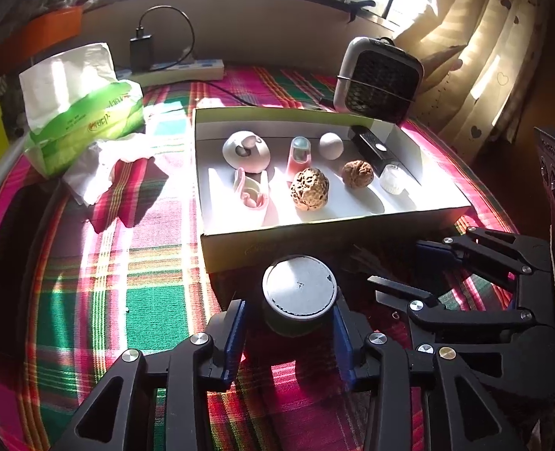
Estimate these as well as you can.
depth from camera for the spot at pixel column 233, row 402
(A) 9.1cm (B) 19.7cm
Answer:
A
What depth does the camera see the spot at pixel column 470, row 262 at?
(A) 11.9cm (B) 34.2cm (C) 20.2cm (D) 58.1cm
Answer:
A
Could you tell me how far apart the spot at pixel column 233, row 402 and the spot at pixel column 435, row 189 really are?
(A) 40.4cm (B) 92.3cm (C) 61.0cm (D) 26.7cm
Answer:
D
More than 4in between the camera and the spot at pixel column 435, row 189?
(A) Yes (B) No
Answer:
A
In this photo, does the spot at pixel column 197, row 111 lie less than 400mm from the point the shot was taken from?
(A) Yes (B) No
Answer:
A
